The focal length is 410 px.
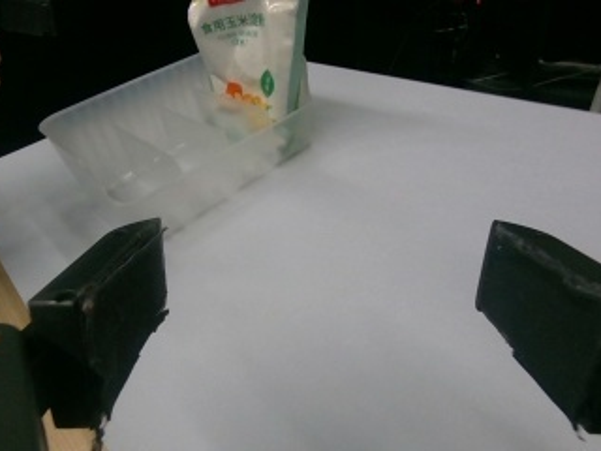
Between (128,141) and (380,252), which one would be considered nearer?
(380,252)

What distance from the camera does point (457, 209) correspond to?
33.5 centimetres

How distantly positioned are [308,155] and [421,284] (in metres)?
0.199

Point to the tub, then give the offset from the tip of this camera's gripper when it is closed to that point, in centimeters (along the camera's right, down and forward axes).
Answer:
(168, 158), offset (-11.6, -6.3, 22.9)

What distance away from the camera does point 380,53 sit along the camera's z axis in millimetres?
1621

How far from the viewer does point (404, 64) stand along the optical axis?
165.3 cm

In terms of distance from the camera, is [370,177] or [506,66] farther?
[506,66]

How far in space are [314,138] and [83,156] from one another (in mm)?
241

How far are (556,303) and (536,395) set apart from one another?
0.177 meters

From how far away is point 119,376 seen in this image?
0.241 ft

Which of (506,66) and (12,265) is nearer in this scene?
(12,265)

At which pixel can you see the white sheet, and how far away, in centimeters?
(410, 215), 33.7 centimeters

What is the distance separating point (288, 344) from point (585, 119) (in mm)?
371

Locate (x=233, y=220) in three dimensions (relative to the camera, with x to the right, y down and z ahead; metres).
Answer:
(-0.059, -0.004, 0.360)

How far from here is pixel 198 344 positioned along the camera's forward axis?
0.874 ft

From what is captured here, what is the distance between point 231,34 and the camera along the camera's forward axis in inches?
15.39

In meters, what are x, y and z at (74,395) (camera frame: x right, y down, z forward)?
(-0.038, 0.029, 0.066)

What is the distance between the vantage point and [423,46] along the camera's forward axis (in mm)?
1599

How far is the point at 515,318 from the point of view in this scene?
86mm
